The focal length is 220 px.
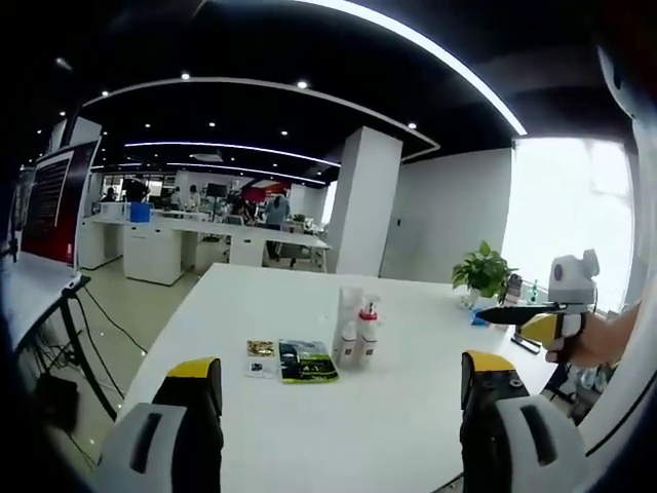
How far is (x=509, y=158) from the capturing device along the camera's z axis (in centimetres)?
180.4

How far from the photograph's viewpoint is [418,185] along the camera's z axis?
10.915 ft

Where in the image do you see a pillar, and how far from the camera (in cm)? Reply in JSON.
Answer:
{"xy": [359, 205], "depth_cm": 285.7}

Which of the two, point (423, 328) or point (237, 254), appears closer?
point (423, 328)

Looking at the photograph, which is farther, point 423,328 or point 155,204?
point 155,204

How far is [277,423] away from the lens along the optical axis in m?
0.262

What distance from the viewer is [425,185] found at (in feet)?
10.448

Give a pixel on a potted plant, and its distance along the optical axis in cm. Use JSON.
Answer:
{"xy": [485, 273], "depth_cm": 91.8}

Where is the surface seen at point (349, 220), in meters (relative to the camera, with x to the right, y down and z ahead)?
(0.152, -0.538, 2.862)

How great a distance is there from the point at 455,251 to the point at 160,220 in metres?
4.180

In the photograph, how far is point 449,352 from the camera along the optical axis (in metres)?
0.560

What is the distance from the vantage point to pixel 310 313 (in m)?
0.707

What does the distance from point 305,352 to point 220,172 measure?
602.8 cm

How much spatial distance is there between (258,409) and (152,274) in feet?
9.160

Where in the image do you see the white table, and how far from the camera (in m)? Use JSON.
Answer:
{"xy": [339, 421], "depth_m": 0.292}

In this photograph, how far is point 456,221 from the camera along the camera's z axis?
260.9cm

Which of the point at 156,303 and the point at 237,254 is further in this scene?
the point at 237,254

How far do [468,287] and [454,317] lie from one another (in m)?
0.281

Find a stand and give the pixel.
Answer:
(46,205)

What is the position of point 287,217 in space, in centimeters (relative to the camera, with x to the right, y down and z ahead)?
(-102.6, -88.9, 430.3)

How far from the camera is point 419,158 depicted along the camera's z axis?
3.316 m
